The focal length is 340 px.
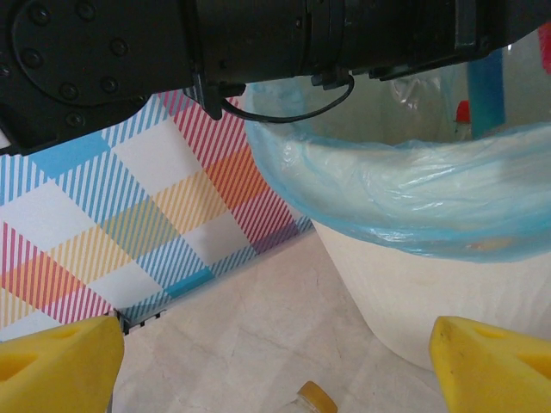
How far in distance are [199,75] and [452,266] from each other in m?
0.165

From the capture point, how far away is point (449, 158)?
137 mm

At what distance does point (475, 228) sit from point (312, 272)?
34.8cm

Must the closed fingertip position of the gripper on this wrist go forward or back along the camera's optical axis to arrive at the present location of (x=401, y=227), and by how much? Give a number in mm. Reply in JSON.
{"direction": "forward", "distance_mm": 73}

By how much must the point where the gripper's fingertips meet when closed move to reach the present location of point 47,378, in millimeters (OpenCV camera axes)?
(-44, -2, -29)

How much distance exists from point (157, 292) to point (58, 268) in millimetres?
163

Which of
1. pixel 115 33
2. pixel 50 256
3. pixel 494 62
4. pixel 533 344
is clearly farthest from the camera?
pixel 50 256

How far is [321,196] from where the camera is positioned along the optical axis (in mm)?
188

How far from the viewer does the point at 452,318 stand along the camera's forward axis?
8.6 centimetres

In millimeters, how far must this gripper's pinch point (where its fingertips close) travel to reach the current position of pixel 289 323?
372

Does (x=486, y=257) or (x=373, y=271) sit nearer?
(x=486, y=257)

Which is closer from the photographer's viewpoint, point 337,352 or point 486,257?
point 486,257

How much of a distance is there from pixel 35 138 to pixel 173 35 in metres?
0.062

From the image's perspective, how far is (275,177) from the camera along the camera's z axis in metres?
0.220

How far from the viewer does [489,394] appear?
0.070 meters

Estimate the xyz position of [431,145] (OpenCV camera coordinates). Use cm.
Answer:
(6.7, -2.6, 14.1)

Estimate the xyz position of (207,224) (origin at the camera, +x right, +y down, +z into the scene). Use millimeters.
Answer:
(-104, 28, 549)

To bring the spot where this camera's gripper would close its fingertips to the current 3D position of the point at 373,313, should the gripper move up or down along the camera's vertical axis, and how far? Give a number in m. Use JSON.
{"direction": "down", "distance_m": 0.066}

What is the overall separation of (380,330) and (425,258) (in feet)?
0.630

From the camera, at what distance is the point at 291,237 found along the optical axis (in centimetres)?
61.6

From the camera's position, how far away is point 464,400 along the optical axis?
0.257 feet

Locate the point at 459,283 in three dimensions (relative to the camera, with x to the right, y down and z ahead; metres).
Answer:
(0.113, 0.046, 0.202)

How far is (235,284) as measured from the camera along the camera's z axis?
52.7cm

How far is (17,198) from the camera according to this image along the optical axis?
43.3cm

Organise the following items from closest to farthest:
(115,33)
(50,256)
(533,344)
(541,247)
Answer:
(533,344), (115,33), (541,247), (50,256)

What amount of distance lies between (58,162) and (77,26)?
37.6 cm

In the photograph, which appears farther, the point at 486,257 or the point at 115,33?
the point at 486,257
